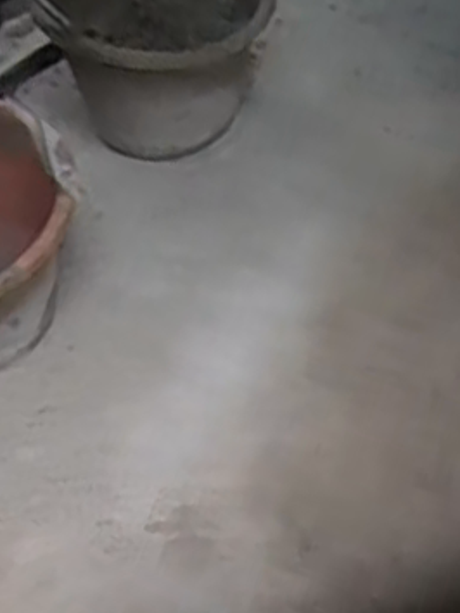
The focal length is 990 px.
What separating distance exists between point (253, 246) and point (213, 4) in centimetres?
24.4

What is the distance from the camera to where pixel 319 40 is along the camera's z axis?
3.579 ft

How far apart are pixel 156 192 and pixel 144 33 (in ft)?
0.49

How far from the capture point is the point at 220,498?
776mm

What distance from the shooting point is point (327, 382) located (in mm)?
840

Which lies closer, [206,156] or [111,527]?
[111,527]

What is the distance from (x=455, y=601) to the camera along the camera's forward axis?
694mm

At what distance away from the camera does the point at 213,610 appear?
2.374 feet

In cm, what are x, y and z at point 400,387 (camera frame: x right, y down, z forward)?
(14.3, 6.9, 82.6)

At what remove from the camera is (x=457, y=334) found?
0.85 m

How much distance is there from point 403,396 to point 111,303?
0.29 metres

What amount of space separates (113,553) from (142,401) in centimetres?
14.4

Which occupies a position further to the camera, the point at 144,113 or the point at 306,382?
the point at 144,113

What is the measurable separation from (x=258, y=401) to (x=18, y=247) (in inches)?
9.75

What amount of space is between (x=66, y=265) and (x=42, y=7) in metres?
0.23

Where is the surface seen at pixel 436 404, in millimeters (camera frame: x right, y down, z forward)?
(171, 82, 814)

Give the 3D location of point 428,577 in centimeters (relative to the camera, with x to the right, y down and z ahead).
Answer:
(14.4, 19.8, 70.7)

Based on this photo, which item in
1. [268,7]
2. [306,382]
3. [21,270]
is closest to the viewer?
[21,270]

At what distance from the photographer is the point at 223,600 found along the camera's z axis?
28.65 inches

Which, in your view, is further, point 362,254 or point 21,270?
point 362,254

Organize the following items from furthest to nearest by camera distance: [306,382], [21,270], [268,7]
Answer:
[268,7] → [306,382] → [21,270]

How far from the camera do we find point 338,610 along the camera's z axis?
0.70 metres

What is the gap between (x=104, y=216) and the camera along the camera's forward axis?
982 millimetres
